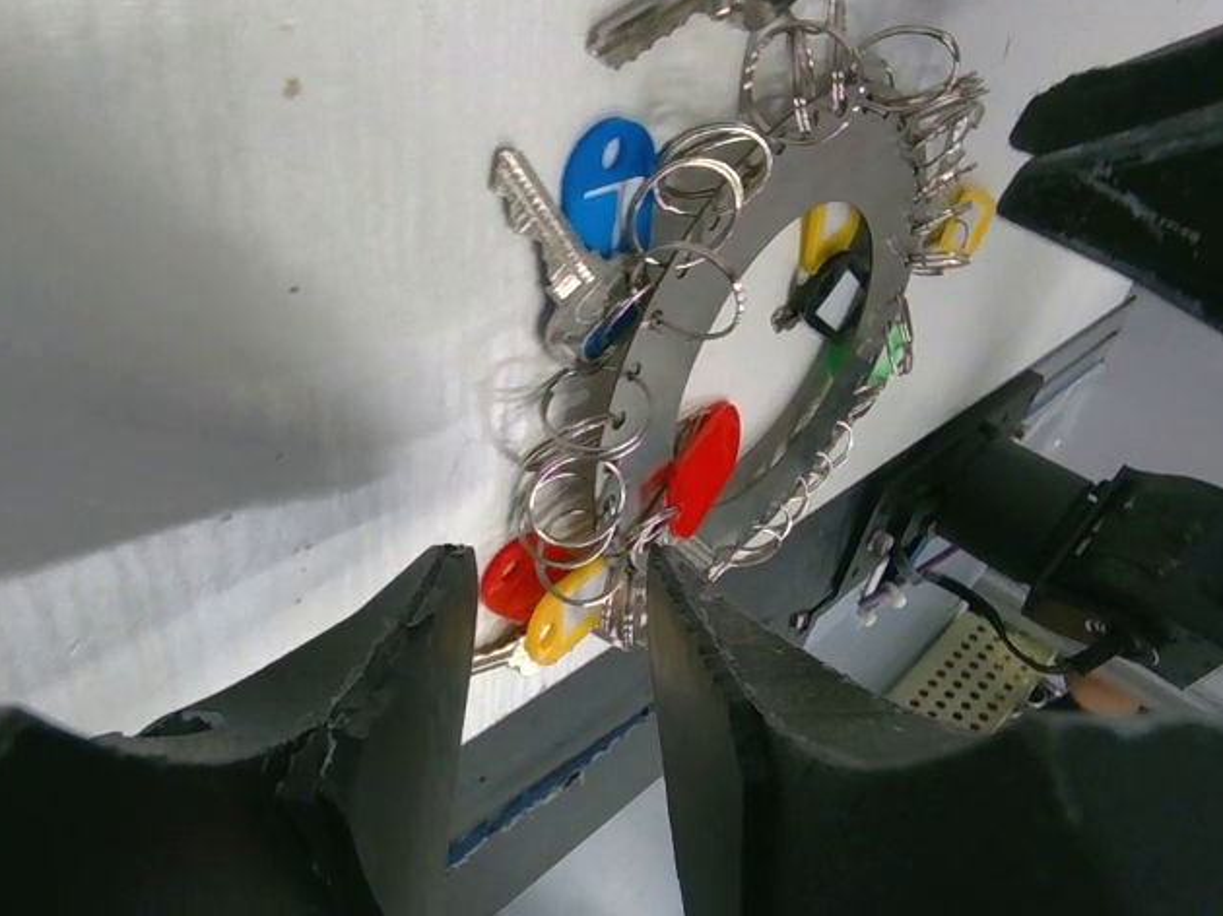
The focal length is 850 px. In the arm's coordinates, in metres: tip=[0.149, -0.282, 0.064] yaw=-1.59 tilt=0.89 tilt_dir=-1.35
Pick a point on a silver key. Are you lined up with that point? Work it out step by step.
Silver key: pixel (620, 47)
Going straight down, the gripper lands at: (434, 488)
Gap right in the image ~ 0.045 m
Gap up in the image ~ 0.073 m
Image right, in the arm's axes = (cos(yaw), sin(yaw)) = (cos(-1.59), sin(-1.59)) = (-0.019, -1.000)
Image up, in the arm's axes = (-sin(yaw), cos(yaw)) = (1.000, -0.019)
Move = gap right * image right + gap up * image up = 0.045 * (-0.019, -1.000) + 0.073 * (1.000, -0.019) = (0.072, -0.046) m
New position = tip + move = (0.149, -0.282) + (0.072, -0.046) = (0.221, -0.328) m
Length of the move = sqrt(0.072**2 + (-0.046)**2) = 0.085 m
Lined up (within 0.02 m)? 0.085 >= 0.02, so no
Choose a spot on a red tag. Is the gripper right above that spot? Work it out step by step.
Red tag: pixel (701, 470)
Going straight down, the gripper lands at: (434, 488)
Gap right in the image ~ 0.076 m
Gap up in the image ~ -0.037 m (measured parallel to the ground, though from here the point appears above the landing spot)
Image right, in the arm's axes = (cos(yaw), sin(yaw)) = (cos(-1.59), sin(-1.59)) = (-0.019, -1.000)
Image up, in the arm's axes = (-sin(yaw), cos(yaw)) = (1.000, -0.019)
Move = gap right * image right + gap up * image up = 0.076 * (-0.019, -1.000) + (-0.037) * (1.000, -0.019) = (-0.038, -0.075) m
New position = tip + move = (0.149, -0.282) + (-0.038, -0.075) = (0.111, -0.357) m
Length of the move = sqrt((-0.038)**2 + (-0.075)**2) = 0.084 m
Lined up (within 0.02 m)? 0.084 >= 0.02, so no
